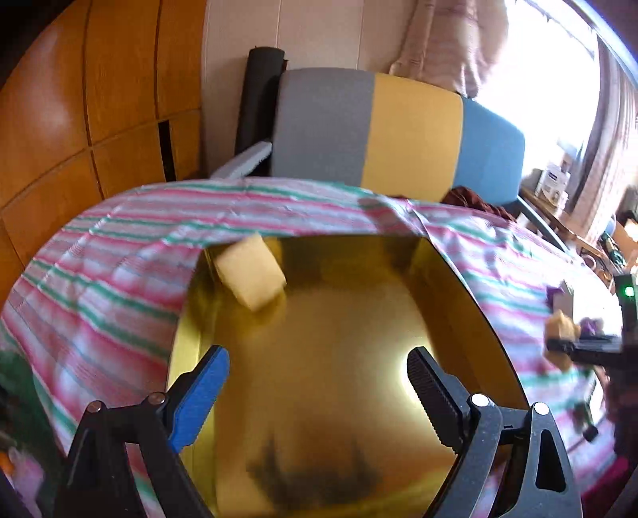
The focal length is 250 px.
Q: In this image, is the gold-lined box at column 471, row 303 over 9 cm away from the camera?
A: Yes.
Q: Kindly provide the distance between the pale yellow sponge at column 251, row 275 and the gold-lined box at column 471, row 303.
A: 21.7 cm.
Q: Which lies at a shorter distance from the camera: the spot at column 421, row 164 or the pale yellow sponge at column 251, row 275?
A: The pale yellow sponge at column 251, row 275.
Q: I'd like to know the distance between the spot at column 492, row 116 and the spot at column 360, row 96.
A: 58.2 cm.
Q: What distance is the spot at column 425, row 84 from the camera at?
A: 67.4 cm.
